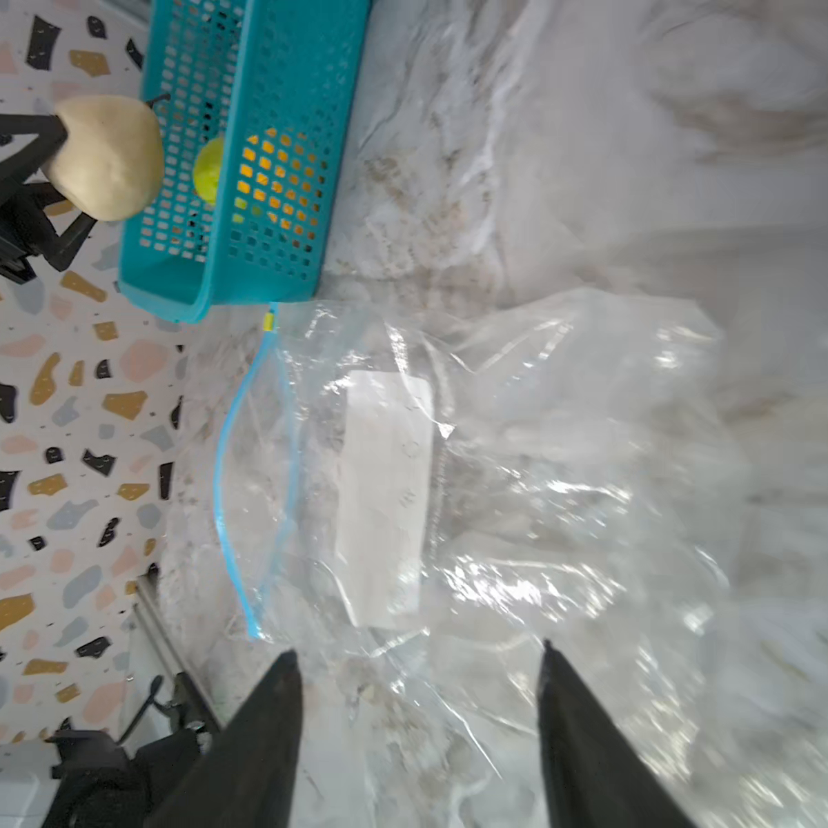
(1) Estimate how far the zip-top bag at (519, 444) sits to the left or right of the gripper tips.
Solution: 0.053 m right.
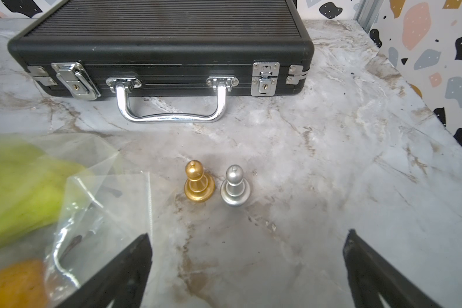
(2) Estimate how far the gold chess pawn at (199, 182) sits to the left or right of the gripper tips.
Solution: 0.039 m left.
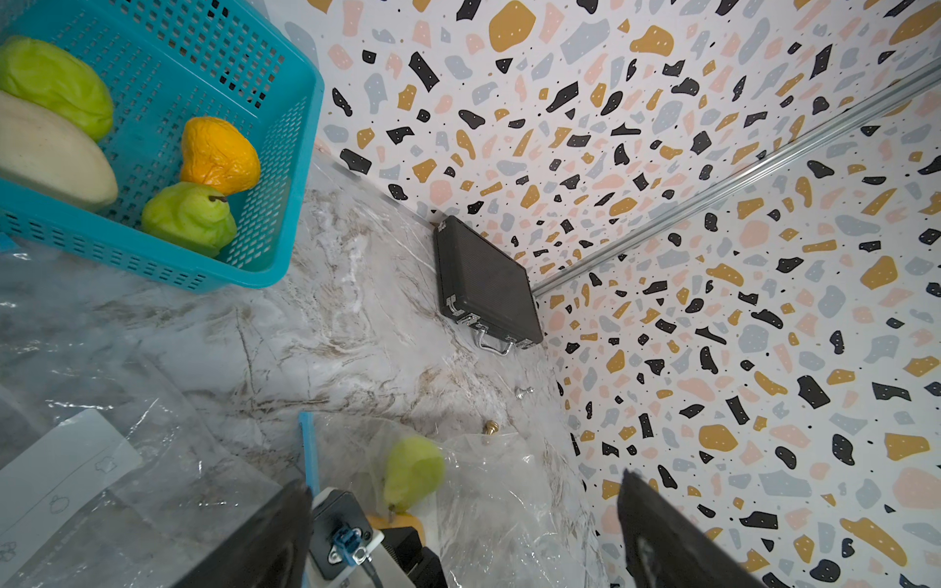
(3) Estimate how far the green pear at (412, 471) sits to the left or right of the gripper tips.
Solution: 0.059 m left.
